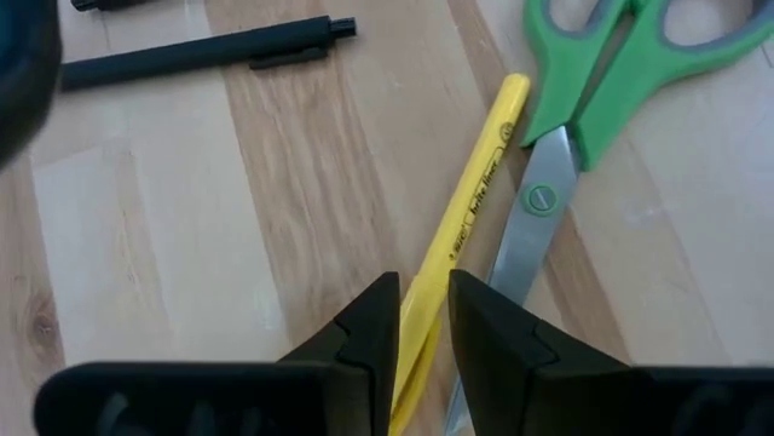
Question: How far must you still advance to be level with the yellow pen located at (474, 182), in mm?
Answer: 28 millimetres.

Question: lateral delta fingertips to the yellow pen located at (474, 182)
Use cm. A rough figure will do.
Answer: My estimate is 2 centimetres right.

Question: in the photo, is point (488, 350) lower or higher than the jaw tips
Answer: In the photo, point (488, 350) appears lower than the jaw tips.

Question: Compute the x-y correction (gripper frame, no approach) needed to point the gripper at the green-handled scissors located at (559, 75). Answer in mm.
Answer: It's 46 millimetres right and 57 millimetres up.

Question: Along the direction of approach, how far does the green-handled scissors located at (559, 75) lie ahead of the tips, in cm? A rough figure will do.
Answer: About 4 centimetres along the axis.

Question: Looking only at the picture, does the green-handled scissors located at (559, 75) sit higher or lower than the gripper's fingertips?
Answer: The green-handled scissors located at (559, 75) is higher in the picture.

